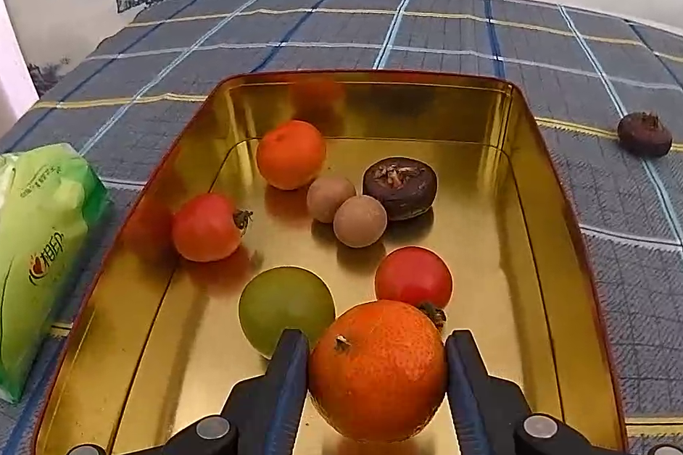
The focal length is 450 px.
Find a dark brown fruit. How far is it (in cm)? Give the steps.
Location: (399, 182)
Opposite edges: (378, 161), (426, 210)
Size in pixels = sqrt((426 - 378)^2 + (210 - 161)^2) = 69 px
True size: about 3.6 cm
Depth = focal length * true size / size in pixels = 450 * 3.6 / 69 = 23.5 cm
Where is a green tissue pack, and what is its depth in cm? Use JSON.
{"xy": [3, 231], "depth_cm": 15.1}
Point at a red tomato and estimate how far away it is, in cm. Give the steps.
Location: (415, 277)
Opposite edges: (377, 268), (452, 282)
Size in pixels = sqrt((452 - 377)^2 + (282 - 268)^2) = 76 px
True size: about 3.0 cm
Depth = focal length * true size / size in pixels = 450 * 3.0 / 76 = 17.8 cm
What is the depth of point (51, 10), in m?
0.627
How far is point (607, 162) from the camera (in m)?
0.269
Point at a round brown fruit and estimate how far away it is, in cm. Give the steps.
Location: (358, 224)
Opposite edges: (333, 222), (386, 222)
Size in pixels = 386 - 333 = 53 px
True size: about 2.5 cm
Depth = focal length * true size / size in pixels = 450 * 2.5 / 53 = 21.2 cm
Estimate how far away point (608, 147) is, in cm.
28.2
